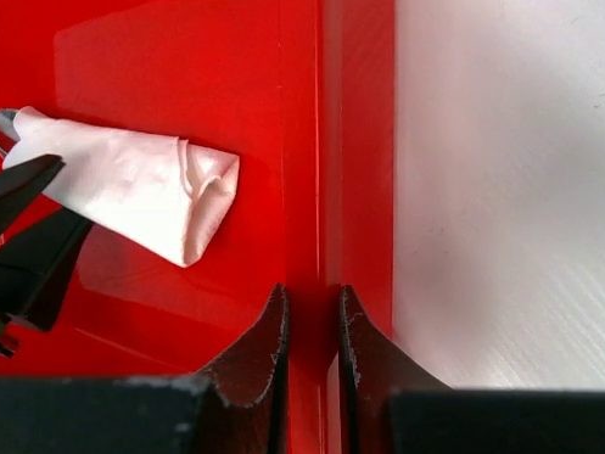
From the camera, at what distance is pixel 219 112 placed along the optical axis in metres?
0.240

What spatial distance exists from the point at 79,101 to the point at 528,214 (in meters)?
0.271

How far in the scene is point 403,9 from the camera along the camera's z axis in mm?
185

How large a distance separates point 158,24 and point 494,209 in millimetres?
196

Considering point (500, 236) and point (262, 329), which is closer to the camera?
point (262, 329)

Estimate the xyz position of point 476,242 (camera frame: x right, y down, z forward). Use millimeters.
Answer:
(66, 6, 178)

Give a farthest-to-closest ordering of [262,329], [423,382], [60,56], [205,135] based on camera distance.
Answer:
[60,56], [205,135], [262,329], [423,382]

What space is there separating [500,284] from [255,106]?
0.443 ft

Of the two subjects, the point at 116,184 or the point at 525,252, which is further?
the point at 116,184

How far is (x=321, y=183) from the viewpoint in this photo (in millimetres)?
126

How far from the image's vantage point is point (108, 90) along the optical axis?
0.288 meters

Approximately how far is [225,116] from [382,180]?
9.6 centimetres

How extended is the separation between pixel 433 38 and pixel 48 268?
22.7 centimetres

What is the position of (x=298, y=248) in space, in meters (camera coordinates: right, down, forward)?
(-0.001, 0.006, 0.131)

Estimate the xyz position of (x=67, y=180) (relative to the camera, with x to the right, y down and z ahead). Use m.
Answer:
(-0.134, -0.026, 0.279)

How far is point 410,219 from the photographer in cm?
19.4

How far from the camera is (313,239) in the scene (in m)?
0.128

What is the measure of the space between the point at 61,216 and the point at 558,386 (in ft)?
0.890

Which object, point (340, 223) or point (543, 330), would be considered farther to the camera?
point (543, 330)

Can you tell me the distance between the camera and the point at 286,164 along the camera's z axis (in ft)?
0.426

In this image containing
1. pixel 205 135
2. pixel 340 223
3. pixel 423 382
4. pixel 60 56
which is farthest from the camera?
pixel 60 56

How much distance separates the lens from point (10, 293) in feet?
0.845

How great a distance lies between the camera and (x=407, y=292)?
0.652 feet
